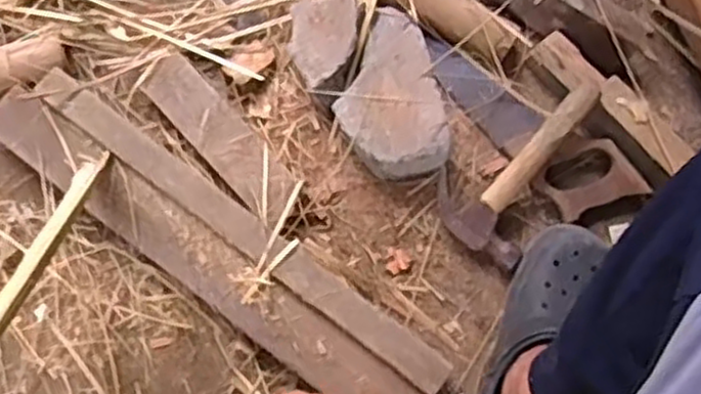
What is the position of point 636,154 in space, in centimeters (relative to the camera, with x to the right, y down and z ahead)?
(30.8, -4.7, 85.5)

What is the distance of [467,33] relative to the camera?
886mm

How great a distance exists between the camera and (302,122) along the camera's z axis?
2.944 feet

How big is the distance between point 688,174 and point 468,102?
1.262ft

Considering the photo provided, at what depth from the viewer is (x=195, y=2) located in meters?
0.93

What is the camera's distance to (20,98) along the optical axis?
2.737ft

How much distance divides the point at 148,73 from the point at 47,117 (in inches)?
4.69

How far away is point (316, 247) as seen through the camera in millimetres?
853

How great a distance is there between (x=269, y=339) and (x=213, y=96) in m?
0.27

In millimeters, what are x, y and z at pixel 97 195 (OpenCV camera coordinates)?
(-268, -1, 830)

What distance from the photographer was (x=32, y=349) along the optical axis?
85.1 centimetres

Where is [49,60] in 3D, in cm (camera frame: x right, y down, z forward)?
(-33.0, -14.9, 85.5)

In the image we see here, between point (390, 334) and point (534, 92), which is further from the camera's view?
point (534, 92)

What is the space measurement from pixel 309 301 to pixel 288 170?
5.75 inches

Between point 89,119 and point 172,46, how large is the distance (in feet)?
0.41

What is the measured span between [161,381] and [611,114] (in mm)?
560

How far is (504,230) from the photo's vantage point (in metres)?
0.88

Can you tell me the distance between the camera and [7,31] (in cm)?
88.5

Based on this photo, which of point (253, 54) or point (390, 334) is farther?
point (253, 54)

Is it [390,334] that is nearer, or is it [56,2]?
[390,334]

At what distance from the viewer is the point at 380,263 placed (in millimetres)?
861
